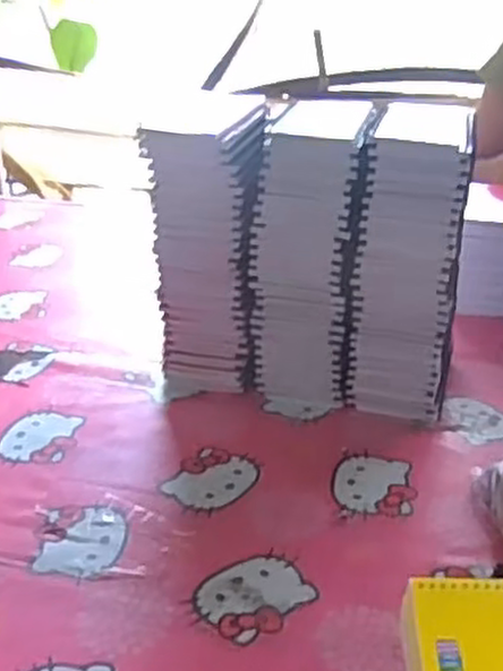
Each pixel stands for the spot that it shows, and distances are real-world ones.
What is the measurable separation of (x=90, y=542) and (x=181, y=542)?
0.074 meters

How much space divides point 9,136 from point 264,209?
5.318 feet

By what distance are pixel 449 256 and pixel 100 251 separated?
63.9cm

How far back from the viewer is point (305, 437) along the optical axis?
0.811 metres

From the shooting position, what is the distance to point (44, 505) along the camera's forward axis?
733 mm

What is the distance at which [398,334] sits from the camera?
0.792m

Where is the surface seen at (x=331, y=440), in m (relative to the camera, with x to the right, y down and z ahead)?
(0.077, 0.100, 0.803)

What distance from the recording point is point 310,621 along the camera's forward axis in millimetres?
617

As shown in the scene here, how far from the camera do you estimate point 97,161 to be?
2.168 metres

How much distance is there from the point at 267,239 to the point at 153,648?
0.364m

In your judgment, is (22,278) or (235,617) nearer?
(235,617)

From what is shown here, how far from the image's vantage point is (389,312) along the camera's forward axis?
78.4 centimetres

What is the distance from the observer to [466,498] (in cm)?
72.5

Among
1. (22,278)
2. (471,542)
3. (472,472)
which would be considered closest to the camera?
(471,542)

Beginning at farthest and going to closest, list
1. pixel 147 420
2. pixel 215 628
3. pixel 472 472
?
pixel 147 420 → pixel 472 472 → pixel 215 628

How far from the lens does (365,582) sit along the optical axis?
648mm

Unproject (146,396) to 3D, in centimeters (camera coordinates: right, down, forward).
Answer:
(-10.9, 6.2, 88.1)

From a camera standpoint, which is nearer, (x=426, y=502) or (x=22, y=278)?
(x=426, y=502)

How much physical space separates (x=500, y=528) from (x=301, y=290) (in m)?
0.281

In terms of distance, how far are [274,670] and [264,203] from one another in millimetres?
392

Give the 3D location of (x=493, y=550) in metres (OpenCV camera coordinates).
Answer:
(0.195, 0.172, 0.672)

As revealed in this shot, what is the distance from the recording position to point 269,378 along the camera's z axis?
857mm
